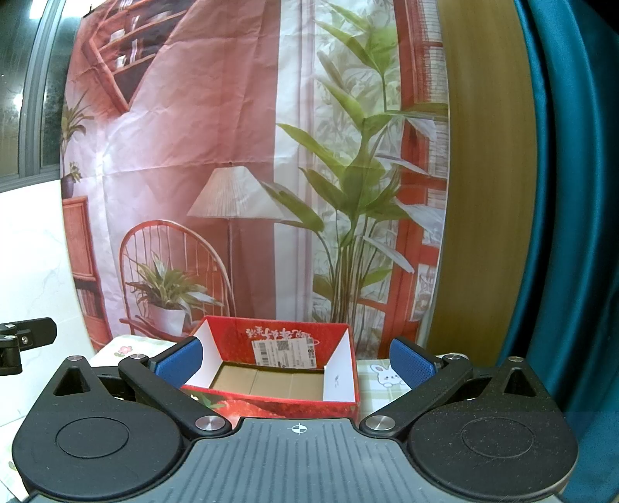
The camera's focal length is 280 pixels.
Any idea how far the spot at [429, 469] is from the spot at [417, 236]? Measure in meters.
0.638 meters
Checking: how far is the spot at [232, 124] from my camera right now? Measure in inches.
24.0 inches
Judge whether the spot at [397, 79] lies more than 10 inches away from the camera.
Yes
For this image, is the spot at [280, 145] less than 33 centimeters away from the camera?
No
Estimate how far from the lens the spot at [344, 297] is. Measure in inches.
28.4 inches
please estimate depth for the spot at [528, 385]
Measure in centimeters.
6.0 centimeters
